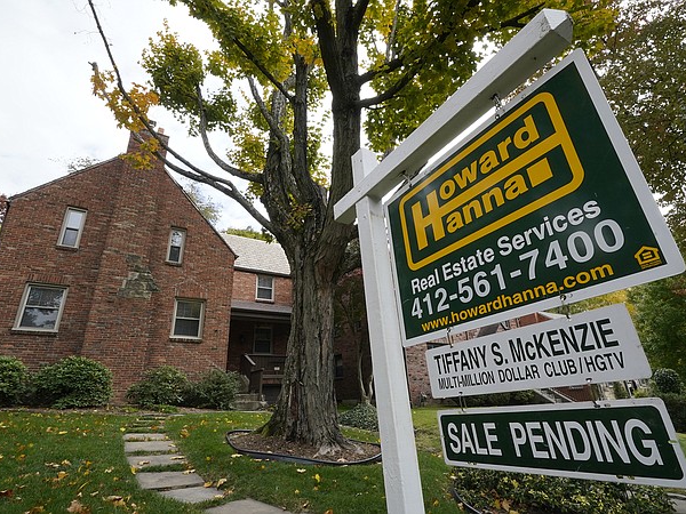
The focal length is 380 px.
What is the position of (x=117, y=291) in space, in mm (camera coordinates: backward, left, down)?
(-13054, 7656, 1187)

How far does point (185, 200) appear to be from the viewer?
1568 centimetres

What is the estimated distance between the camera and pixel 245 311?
1647 cm

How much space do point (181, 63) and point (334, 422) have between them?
27.2 feet

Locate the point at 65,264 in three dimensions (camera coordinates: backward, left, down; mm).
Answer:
(-12918, 9277, 252)

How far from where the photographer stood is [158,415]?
946 centimetres

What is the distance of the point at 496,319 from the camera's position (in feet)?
4.72

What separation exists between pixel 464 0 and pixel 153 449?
24.7ft

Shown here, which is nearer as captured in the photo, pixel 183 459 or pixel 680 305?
pixel 183 459

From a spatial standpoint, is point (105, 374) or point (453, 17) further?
point (105, 374)

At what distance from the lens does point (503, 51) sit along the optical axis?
1.57 metres

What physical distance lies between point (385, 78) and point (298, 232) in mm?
3697

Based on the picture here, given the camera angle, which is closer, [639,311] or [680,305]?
[680,305]

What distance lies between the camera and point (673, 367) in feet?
50.8

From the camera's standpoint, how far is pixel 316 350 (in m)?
5.99

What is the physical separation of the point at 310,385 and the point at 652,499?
4543 millimetres

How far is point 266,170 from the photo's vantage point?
7441 mm

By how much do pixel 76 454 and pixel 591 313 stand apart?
6169 millimetres

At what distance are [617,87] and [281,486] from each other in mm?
8898

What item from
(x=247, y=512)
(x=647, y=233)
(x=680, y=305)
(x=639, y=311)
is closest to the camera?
(x=647, y=233)

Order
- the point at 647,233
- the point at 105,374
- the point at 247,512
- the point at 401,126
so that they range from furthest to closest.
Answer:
the point at 105,374
the point at 401,126
the point at 247,512
the point at 647,233

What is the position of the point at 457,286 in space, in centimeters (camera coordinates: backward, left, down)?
(-162, -49, 13)

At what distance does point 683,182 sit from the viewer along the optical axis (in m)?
7.78
